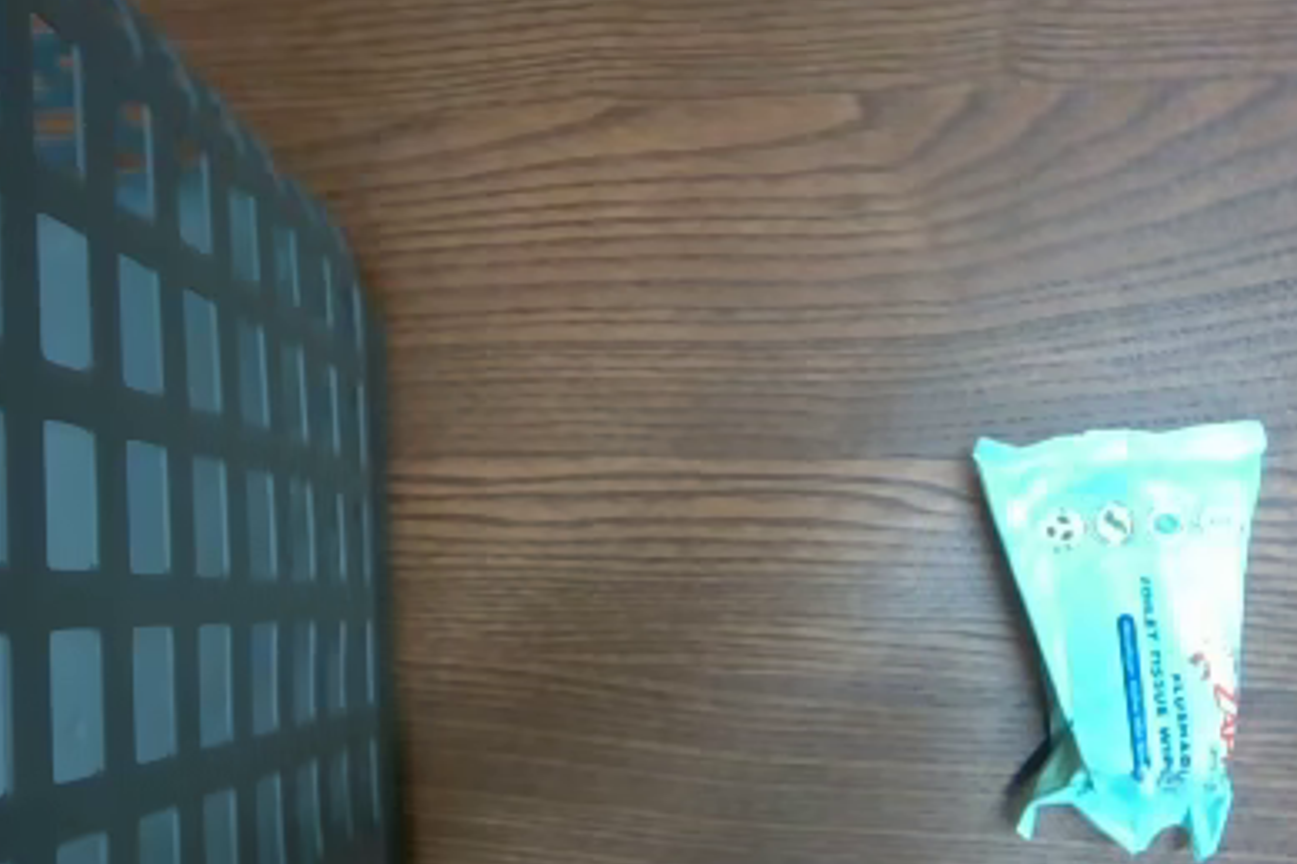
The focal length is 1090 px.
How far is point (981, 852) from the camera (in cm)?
34.6
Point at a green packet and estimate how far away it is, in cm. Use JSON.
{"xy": [1118, 505], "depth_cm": 32.4}
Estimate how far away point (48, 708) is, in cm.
18.1
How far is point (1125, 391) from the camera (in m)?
0.343
